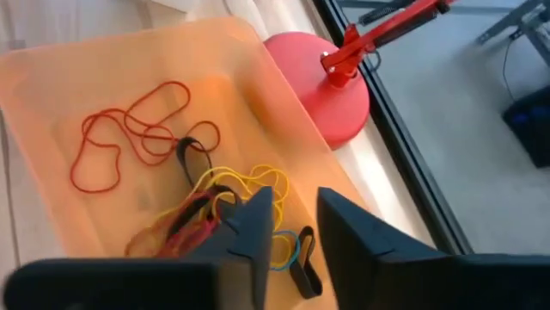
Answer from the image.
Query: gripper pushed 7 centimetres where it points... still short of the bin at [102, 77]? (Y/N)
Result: Y.
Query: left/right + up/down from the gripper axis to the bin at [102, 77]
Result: The gripper should go 0.15 metres left and 0.03 metres up.
